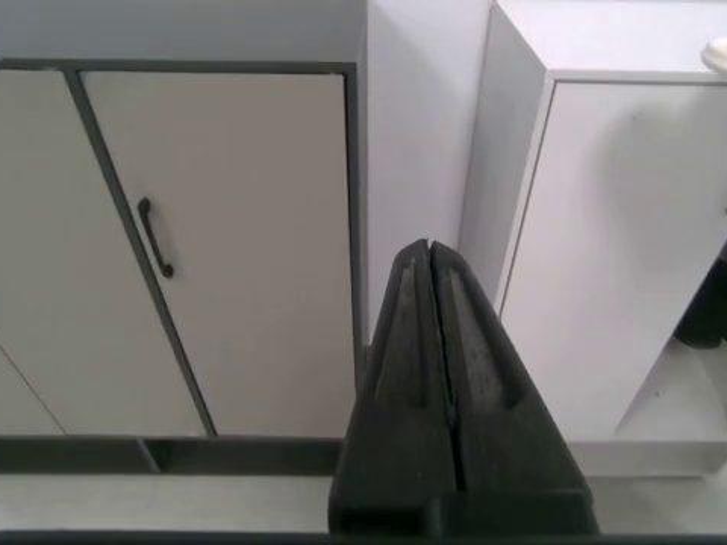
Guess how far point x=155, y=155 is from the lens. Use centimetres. About 56.5 cm.
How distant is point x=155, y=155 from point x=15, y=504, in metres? About 0.910 m.
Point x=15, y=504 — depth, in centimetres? About 104.8 cm.
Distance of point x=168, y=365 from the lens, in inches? About 32.2 in.
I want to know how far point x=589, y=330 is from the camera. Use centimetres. About 73.5 cm.
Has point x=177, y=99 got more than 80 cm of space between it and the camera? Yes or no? No.
